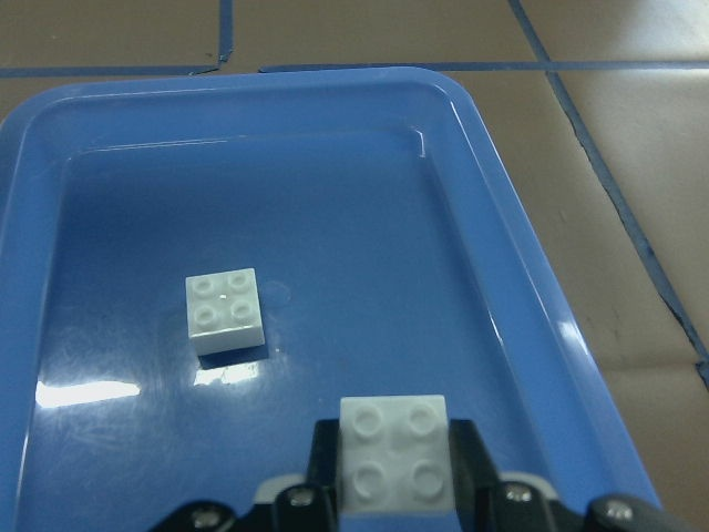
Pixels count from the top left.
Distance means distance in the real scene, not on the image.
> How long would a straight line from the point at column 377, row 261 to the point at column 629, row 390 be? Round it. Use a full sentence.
The distance separating the point at column 377, row 261 and the point at column 629, row 390 is roughly 0.14 m.
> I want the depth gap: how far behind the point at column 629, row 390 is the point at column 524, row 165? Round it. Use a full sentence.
How much farther the point at column 524, row 165 is than the point at column 629, row 390 from the camera: 0.08 m.
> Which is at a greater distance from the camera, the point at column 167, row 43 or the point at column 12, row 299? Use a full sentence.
Of the point at column 167, row 43 and the point at column 12, row 299, the more remote from the camera is the point at column 167, row 43.
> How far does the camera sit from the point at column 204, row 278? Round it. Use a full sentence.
Along the camera's viewing axis, the point at column 204, row 278 is 0.25 m out.
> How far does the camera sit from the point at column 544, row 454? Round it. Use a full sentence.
The distance between the lens and the point at column 544, row 454 is 0.22 m.
